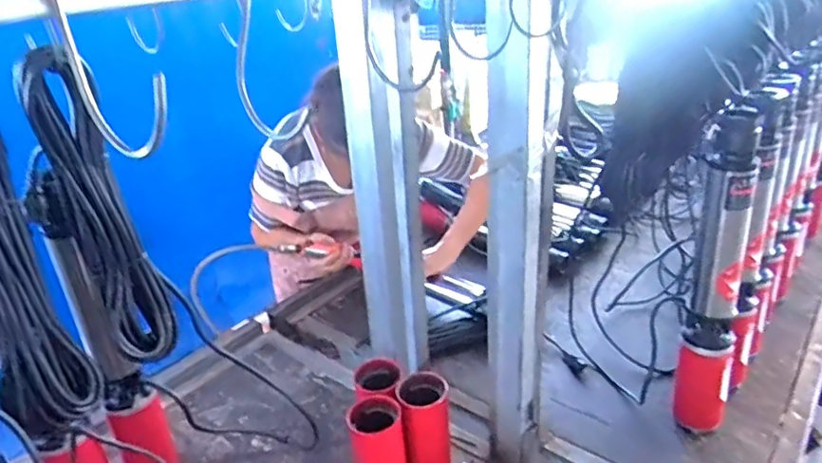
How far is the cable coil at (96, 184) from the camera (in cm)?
59.7
